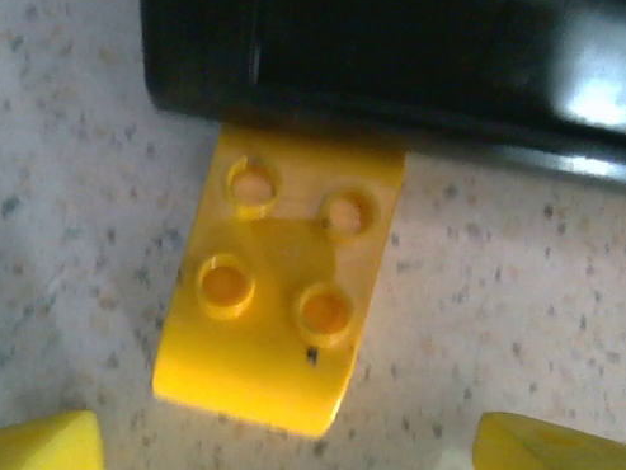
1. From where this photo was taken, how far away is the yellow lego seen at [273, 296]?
about 7.9 centimeters
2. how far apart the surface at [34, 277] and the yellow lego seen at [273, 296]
about 5.0 centimeters
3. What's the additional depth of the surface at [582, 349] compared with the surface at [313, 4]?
about 4.3 centimeters
